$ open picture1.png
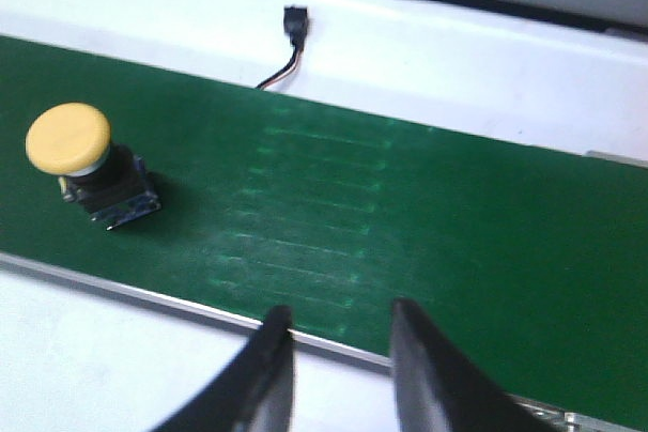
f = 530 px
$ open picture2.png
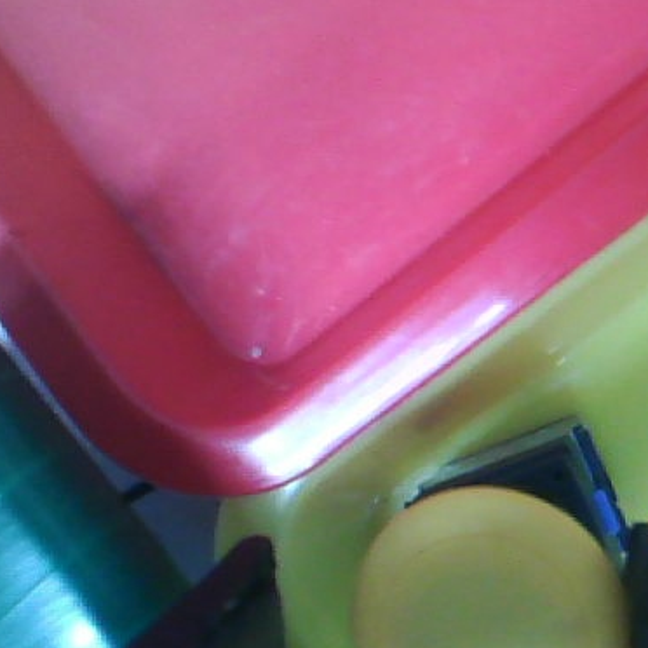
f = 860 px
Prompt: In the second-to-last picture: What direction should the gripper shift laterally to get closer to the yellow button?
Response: left

